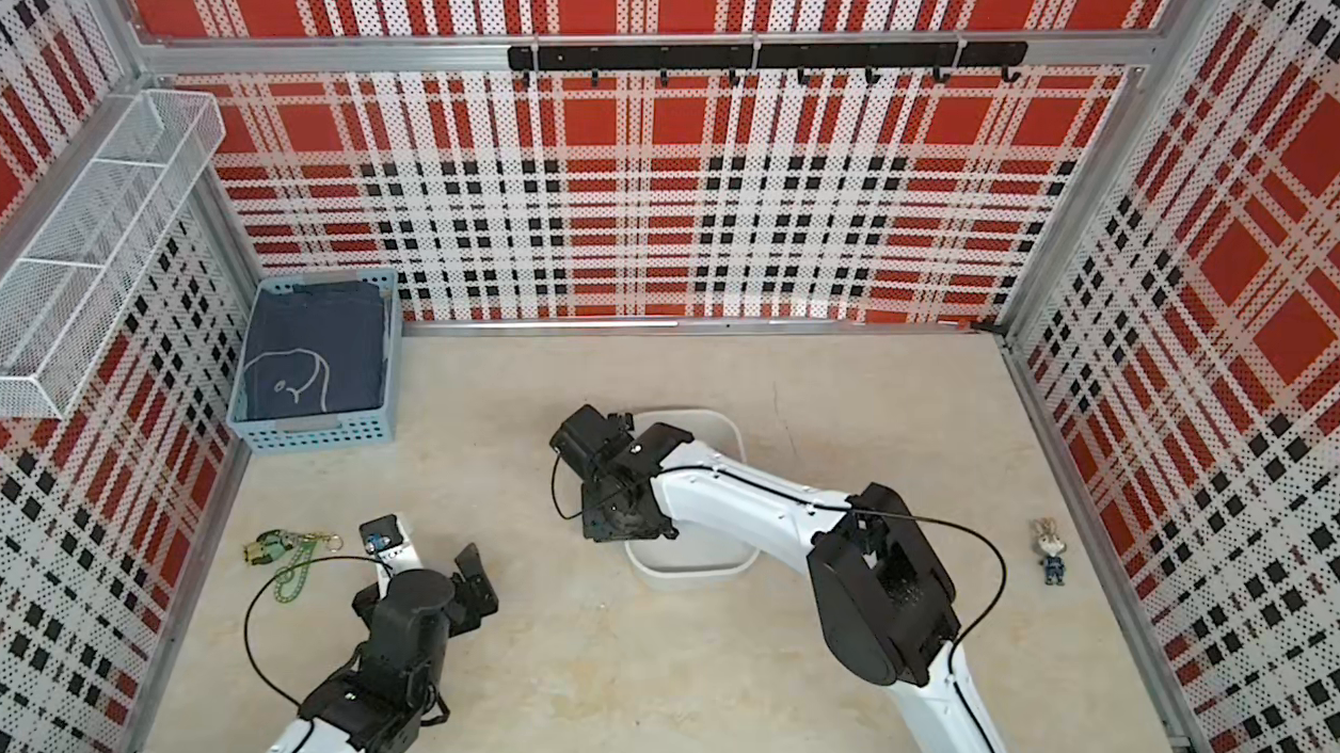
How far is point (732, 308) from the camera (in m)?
1.273
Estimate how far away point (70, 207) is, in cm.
76.2
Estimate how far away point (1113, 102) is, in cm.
98.6
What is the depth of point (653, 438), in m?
0.737
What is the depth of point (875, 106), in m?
1.003
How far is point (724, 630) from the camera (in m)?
0.926
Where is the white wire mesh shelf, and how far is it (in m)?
(35, 343), 0.702 m
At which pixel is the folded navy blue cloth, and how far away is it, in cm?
(313, 351), 109.6 cm
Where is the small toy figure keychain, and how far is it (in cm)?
(1048, 544), 96.4 cm
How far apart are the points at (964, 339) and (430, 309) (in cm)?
87.2
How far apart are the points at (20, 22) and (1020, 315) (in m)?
1.319
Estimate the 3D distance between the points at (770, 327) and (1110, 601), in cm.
61.4
